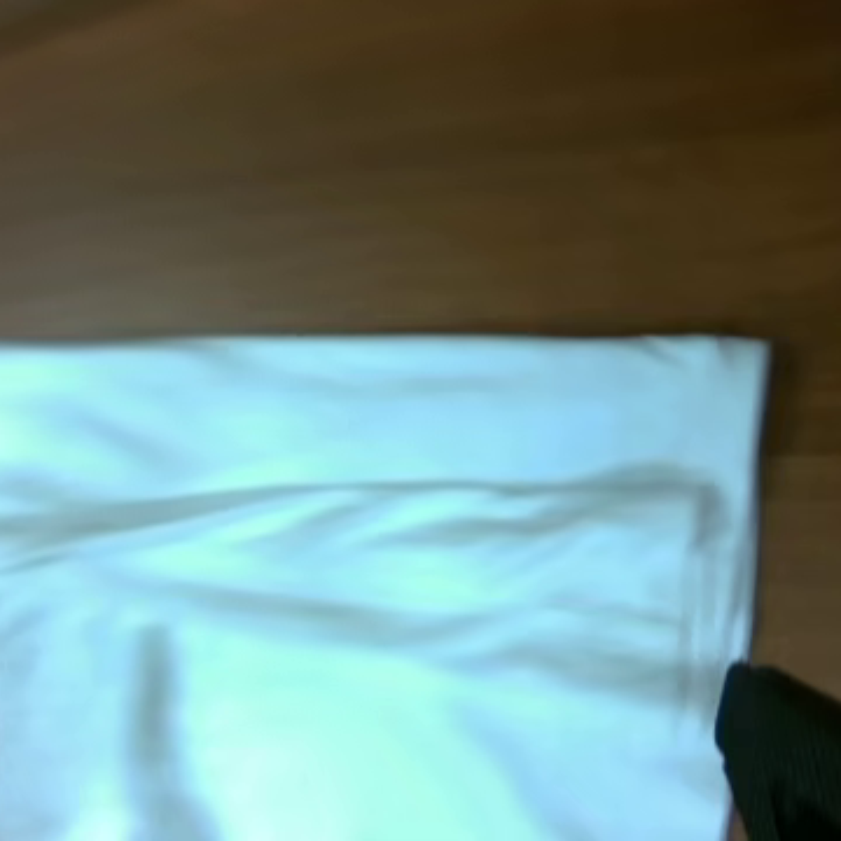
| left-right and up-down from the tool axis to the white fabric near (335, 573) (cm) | 1.7 to the left and 12.3 down |
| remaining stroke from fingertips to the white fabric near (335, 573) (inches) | 7.7 |
